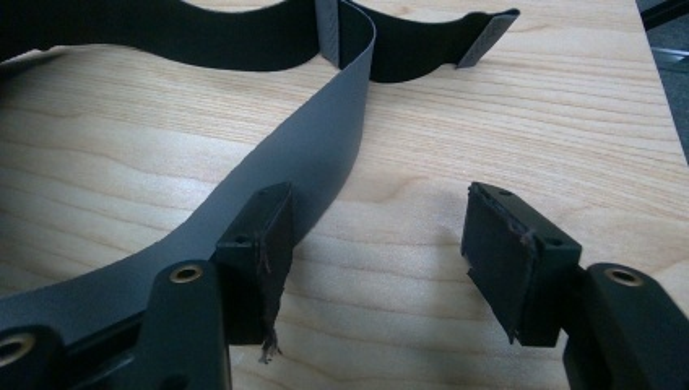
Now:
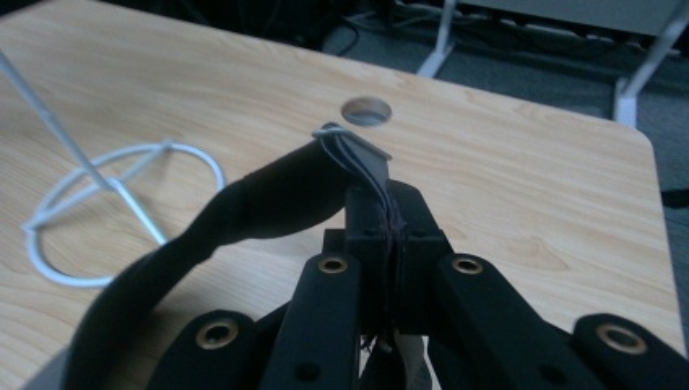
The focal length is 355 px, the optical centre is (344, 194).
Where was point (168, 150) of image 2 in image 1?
out of view
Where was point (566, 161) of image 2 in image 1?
out of view
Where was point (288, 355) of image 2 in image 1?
on the gripper
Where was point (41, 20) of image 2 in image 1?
out of view
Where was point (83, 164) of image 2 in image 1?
out of view
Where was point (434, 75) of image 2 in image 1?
out of view
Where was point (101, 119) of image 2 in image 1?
out of view
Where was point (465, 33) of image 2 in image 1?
out of view
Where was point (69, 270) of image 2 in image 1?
out of view
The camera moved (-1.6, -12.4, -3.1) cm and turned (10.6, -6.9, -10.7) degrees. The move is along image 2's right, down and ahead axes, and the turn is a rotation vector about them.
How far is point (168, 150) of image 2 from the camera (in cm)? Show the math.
Match in image 1: out of view, so can't triangulate
Estimated depth ≈ 31.0 cm
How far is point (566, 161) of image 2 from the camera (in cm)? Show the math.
Match in image 1: out of view, so can't triangulate
Estimated depth ≈ 29.9 cm
